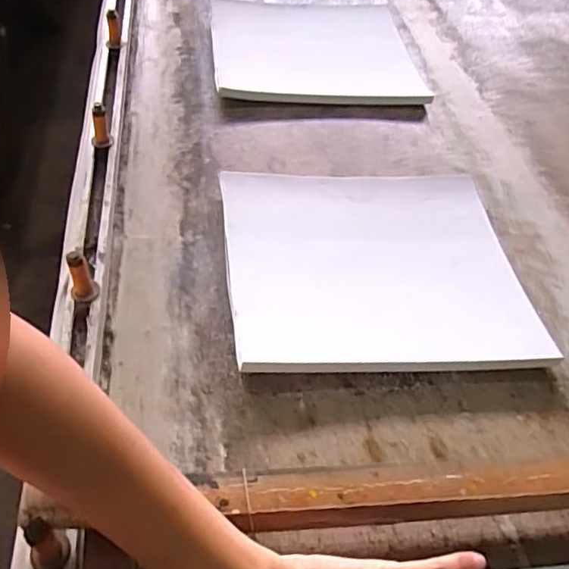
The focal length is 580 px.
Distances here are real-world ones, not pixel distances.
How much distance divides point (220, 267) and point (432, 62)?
497mm

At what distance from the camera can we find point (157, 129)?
646 millimetres

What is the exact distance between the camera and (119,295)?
0.502 metres

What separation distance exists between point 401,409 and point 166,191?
0.310m

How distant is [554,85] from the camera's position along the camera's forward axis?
828 mm

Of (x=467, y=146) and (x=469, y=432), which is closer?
(x=469, y=432)

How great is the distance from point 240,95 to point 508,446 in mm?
483

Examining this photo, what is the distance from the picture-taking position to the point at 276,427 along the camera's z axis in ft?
1.460

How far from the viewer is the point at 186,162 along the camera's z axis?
62.0cm

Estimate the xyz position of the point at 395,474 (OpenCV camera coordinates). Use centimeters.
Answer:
(7.0, 12.1, 38.4)

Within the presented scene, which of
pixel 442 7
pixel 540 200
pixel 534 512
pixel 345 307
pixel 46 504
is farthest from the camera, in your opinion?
pixel 442 7

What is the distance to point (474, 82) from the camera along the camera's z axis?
2.654 ft

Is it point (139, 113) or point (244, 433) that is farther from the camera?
point (139, 113)

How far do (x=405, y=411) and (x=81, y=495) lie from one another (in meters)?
0.263

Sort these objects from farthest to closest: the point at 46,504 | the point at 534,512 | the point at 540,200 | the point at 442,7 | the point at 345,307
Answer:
the point at 442,7
the point at 540,200
the point at 345,307
the point at 534,512
the point at 46,504

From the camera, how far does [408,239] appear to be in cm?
56.2

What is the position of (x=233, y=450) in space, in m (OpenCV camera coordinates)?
(-0.038, 0.119, 0.427)

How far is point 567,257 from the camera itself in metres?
0.606

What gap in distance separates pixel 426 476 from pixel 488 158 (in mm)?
440

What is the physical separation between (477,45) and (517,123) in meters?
0.200

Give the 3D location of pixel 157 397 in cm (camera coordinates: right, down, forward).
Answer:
(-9.7, 8.5, 44.4)

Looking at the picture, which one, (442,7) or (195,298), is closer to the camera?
(195,298)

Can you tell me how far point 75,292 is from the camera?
0.449 metres
